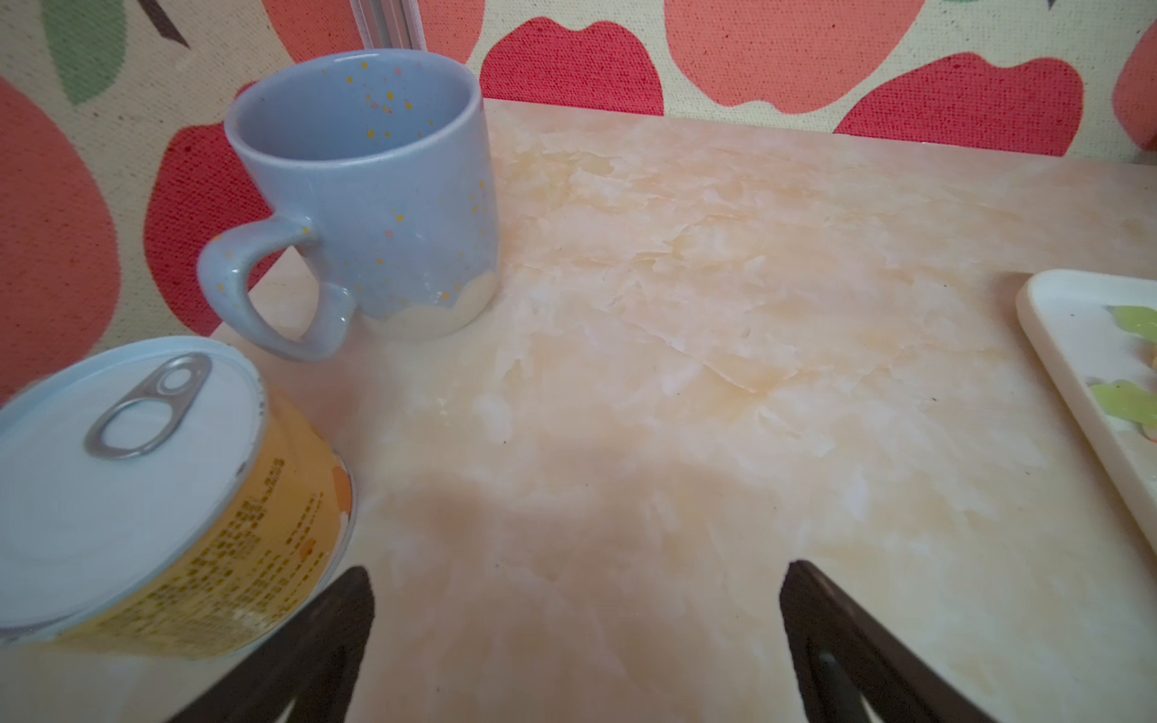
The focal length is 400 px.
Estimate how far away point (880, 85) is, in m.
0.34
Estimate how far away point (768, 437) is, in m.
0.18
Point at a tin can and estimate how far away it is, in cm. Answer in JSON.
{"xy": [178, 490], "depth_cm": 10.0}
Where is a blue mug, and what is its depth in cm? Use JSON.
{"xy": [359, 141], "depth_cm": 19.4}
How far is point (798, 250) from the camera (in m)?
0.25
